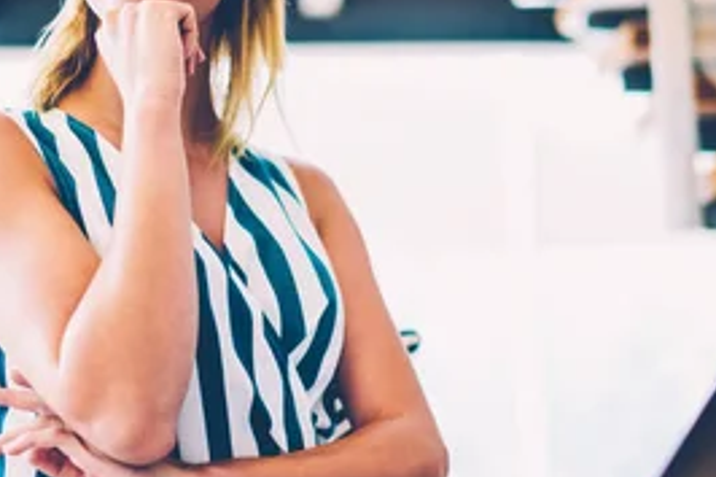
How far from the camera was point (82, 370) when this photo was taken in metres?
1.14

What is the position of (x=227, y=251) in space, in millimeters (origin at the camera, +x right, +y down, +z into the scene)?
(-122, 13, 1411)

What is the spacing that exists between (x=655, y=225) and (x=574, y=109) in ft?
2.32

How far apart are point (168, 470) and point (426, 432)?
315 mm

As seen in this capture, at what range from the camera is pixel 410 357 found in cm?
155

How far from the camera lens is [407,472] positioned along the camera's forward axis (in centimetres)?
134

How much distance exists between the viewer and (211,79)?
1.64 metres

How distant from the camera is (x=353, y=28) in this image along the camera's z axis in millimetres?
6595

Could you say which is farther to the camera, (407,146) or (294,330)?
(407,146)

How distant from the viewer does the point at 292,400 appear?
135 centimetres

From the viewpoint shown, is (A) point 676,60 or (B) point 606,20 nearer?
(A) point 676,60

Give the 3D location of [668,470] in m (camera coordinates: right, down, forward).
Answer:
(0.18, 0.13, 0.84)

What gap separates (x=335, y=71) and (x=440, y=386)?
1.61m

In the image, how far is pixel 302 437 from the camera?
135 cm

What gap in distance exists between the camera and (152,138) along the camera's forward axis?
1261mm

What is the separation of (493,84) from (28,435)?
21.3 feet

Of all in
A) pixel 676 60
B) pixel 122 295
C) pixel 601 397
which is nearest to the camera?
pixel 122 295

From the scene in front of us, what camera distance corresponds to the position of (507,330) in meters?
7.38

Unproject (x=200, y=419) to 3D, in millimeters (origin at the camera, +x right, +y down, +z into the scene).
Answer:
(-132, 152, 1269)

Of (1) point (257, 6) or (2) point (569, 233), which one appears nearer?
(1) point (257, 6)

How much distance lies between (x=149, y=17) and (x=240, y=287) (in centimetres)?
26

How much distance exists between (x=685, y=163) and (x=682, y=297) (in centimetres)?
369

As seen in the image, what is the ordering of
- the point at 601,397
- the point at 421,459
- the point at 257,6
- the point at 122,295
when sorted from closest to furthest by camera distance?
the point at 122,295 → the point at 421,459 → the point at 257,6 → the point at 601,397
